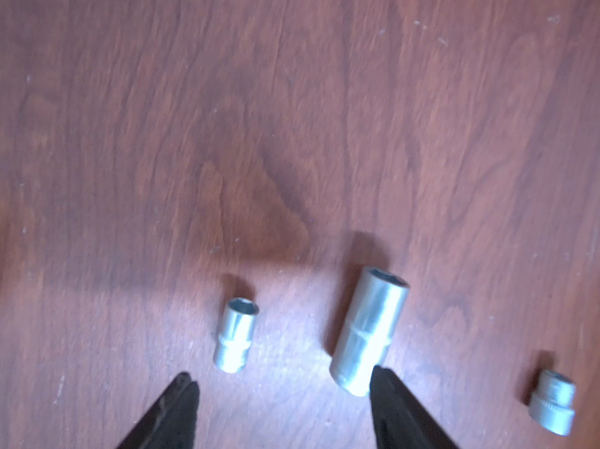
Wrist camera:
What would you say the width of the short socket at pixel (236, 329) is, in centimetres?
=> 1.4 centimetres
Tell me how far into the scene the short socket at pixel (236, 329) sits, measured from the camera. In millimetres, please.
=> 115 millimetres
